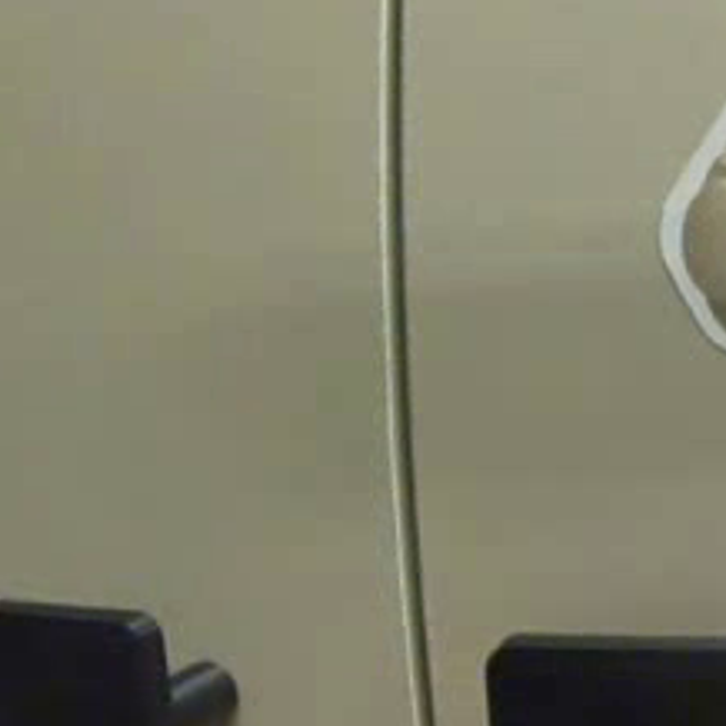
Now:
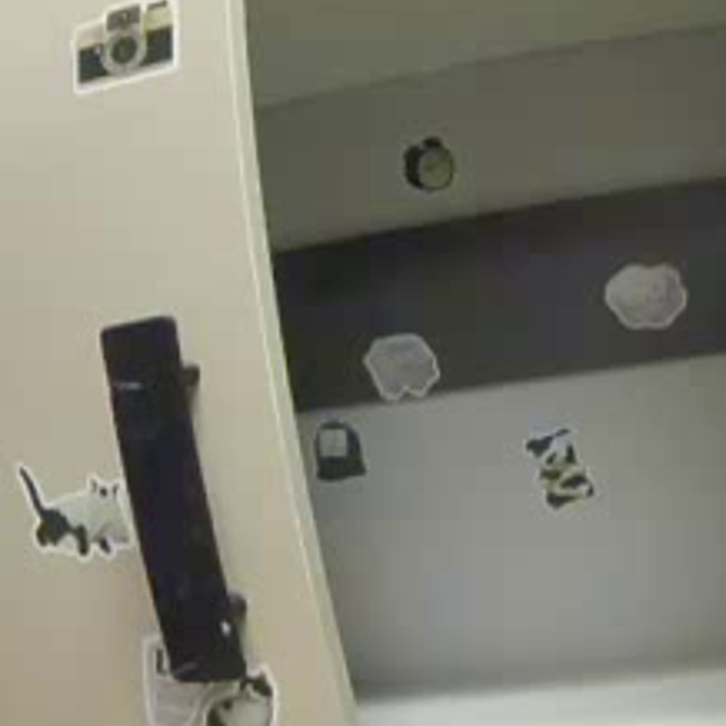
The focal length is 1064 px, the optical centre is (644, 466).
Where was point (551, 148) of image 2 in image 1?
hidden
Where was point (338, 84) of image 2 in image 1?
out of view
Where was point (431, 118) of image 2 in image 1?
hidden
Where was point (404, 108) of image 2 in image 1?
hidden
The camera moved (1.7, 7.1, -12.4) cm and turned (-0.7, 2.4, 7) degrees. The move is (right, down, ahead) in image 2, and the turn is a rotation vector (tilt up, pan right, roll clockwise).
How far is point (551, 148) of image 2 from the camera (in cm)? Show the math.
Match in image 1: hidden, so can't triangulate
Depth by eye: about 62.6 cm
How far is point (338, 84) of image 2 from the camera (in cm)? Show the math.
Match in image 1: out of view, so can't triangulate
Depth by eye: about 61.4 cm
